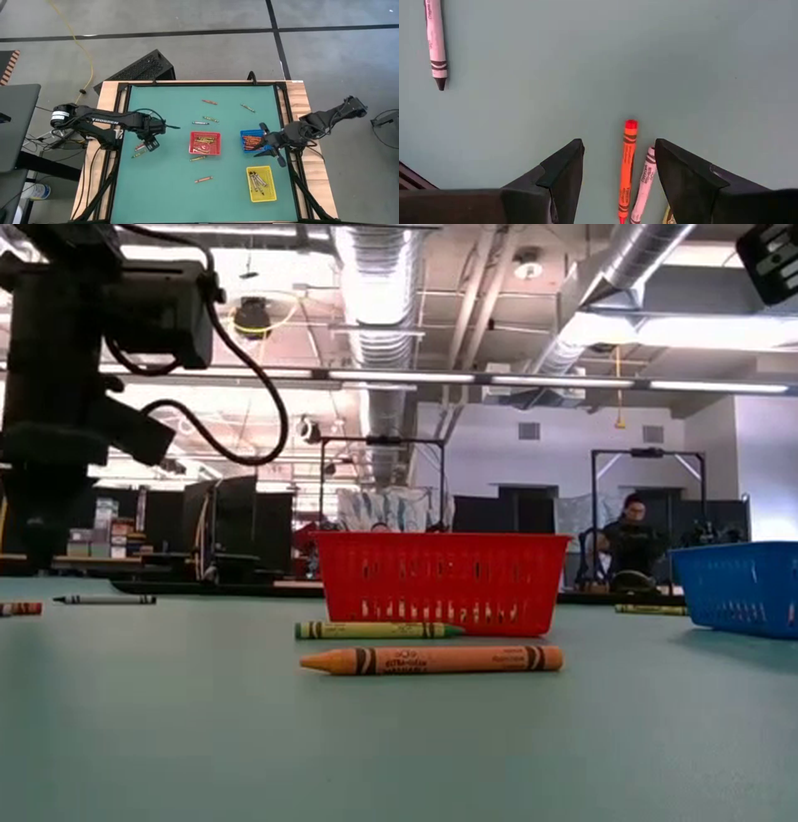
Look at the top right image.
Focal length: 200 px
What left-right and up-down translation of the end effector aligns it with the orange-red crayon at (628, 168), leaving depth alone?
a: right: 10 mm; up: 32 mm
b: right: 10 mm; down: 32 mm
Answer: b: right: 10 mm; down: 32 mm
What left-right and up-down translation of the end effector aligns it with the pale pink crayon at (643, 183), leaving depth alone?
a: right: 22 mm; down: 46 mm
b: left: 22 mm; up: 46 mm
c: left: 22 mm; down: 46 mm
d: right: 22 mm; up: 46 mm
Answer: a: right: 22 mm; down: 46 mm
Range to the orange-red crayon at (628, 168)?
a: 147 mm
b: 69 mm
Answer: a: 147 mm
